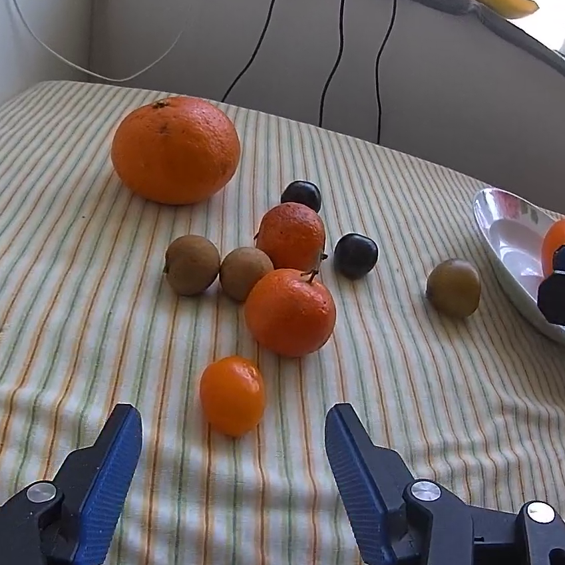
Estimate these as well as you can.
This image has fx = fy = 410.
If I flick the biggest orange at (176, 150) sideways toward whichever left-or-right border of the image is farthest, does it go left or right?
Right.
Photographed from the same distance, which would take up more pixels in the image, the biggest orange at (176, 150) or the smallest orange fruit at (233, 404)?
The biggest orange.
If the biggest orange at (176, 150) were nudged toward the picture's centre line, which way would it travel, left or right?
Right.
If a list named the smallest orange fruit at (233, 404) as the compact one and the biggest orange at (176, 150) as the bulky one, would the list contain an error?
No.
